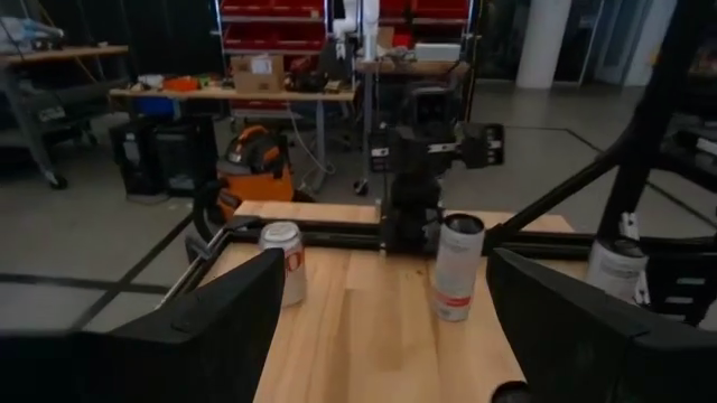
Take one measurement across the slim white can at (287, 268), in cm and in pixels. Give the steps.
True size ≈ 12.9 cm
Endpoints: (276, 223), (296, 302)
Apparent size = √((296 - 276)² + (302 - 223)²) = 81 px
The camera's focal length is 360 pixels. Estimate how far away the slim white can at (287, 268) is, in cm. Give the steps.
Depth = focal length × true size / apparent size = 360 × 12.9 / 81 = 57.3 cm
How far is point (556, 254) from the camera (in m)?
0.692
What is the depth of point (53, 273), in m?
2.022
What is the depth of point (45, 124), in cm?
311.9
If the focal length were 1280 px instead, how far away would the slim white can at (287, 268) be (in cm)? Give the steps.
Depth = focal length × true size / apparent size = 1280 × 12.9 / 81 = 203.9 cm
